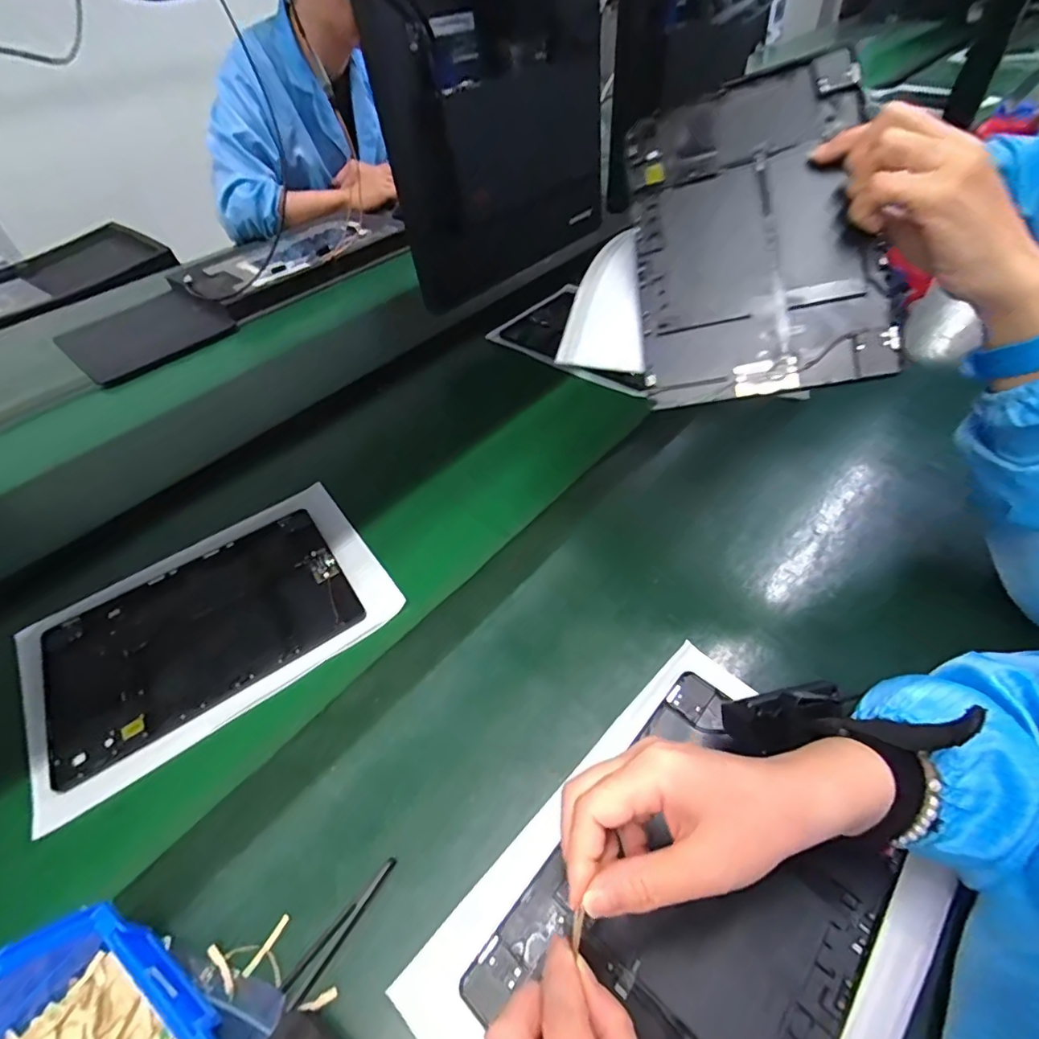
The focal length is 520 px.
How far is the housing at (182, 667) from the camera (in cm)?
43.8
